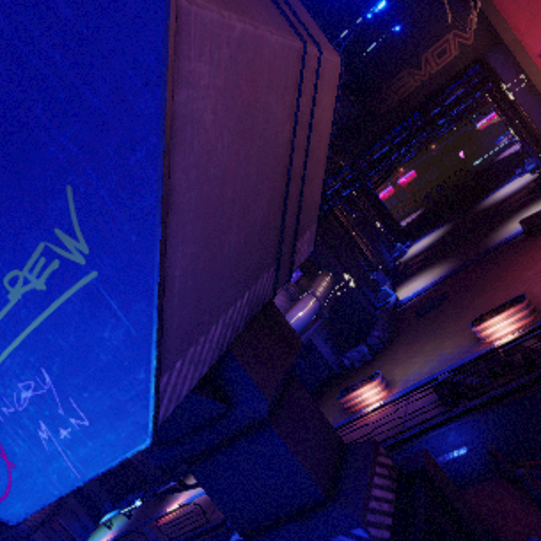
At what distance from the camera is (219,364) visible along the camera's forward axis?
9.57 metres

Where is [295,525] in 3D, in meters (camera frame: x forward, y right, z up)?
(10.23, 0.43, -4.76)

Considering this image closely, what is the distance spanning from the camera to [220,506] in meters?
10.7

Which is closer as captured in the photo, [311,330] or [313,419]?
[313,419]

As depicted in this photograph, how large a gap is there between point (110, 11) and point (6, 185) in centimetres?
225

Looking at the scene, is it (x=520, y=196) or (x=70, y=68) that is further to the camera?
(x=520, y=196)

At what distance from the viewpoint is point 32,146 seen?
6075 millimetres

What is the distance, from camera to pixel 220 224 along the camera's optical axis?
8.00 meters

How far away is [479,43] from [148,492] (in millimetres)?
27625

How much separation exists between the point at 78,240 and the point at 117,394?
1922 mm

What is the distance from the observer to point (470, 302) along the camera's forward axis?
28.6m

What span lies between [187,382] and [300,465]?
3.36m

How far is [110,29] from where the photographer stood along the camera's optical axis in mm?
5524

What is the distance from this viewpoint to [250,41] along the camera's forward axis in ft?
25.9

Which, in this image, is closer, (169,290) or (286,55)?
(169,290)

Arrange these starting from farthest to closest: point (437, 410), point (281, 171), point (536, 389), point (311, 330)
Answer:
point (311, 330) > point (437, 410) > point (536, 389) > point (281, 171)

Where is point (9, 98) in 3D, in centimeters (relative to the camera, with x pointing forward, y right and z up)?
(600, -281, 182)

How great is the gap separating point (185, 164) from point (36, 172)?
5.41 ft

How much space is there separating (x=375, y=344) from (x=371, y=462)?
64.8 ft

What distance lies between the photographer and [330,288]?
114 ft

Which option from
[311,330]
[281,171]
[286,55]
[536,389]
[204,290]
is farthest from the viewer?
[311,330]

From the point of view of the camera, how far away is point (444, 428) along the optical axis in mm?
19329

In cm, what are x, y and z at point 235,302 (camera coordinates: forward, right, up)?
(941, -63, -56)
